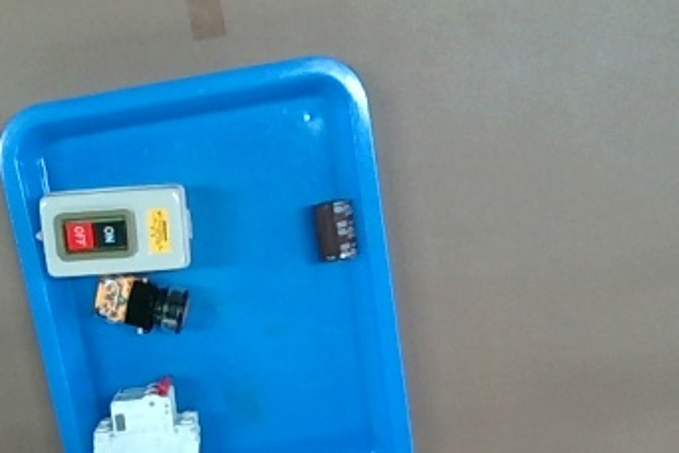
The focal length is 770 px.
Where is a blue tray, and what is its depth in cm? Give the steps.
Pixel: (284, 358)
Endpoints: (35, 329), (390, 270)
Size in the image = sqrt((390 - 35)^2 + (329 - 270)^2) = 360 px
Physical size ≈ 26.3 cm
Distance = focal length * physical size / size in the image = 770 * 26.3 / 360 = 56.3 cm
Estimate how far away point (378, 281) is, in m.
0.562
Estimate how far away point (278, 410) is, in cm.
61.1
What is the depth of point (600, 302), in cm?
59.4
